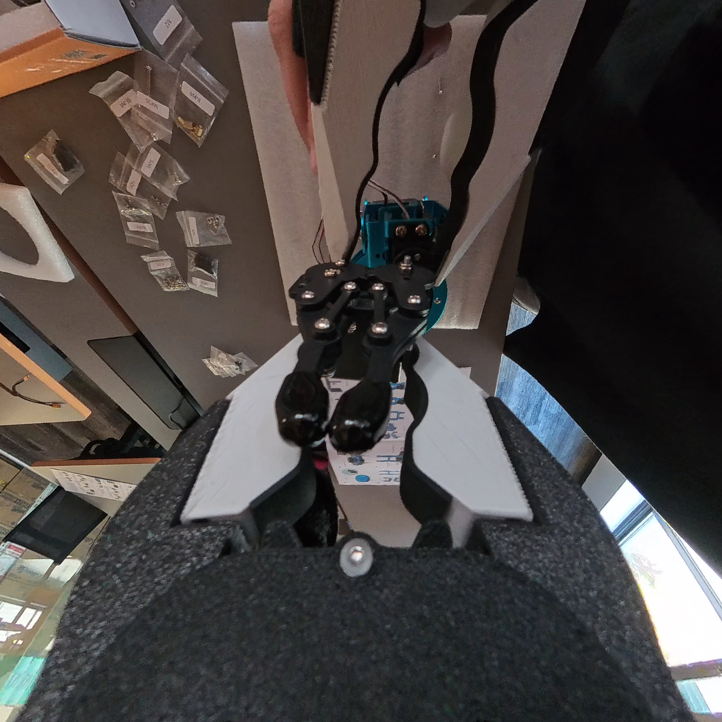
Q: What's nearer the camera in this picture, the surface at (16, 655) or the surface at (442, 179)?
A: the surface at (442, 179)
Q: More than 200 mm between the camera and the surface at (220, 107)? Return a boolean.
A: true
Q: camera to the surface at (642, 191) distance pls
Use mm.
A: 254 mm
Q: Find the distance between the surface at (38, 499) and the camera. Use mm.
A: 3301 mm
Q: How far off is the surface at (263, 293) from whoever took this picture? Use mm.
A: 438 mm
